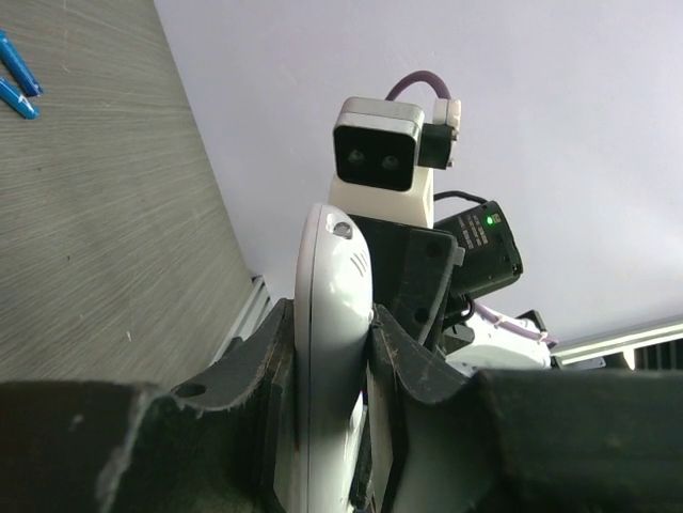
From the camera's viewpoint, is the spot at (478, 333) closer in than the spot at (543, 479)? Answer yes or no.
No
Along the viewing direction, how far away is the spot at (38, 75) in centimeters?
31.6 centimetres, roughly.
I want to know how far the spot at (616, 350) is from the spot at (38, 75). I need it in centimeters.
Best guess: 92.8 centimetres.
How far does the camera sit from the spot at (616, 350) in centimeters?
77.6 centimetres or so.
